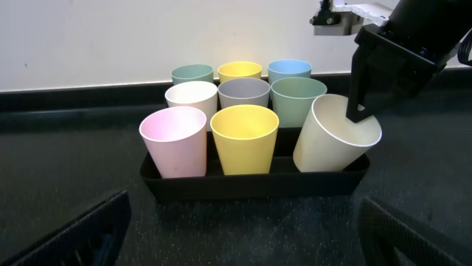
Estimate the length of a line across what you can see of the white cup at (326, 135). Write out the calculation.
Real size ≈ 6.7 cm
Endpoints: (303, 126), (365, 151)
Size in the image = √((365 - 303)² + (151 - 126)²) = 67 px
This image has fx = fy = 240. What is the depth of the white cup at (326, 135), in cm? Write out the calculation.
Distance from the camera = focal length · real size / size in the image = 240 · 6.7 / 67 = 24.0 cm
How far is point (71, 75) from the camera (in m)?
0.51
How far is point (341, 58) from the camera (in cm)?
47.9
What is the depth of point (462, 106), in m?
0.45
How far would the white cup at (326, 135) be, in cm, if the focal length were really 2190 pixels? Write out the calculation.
Distance from the camera = focal length · real size / size in the image = 2190 · 6.7 / 67 = 219.0 cm
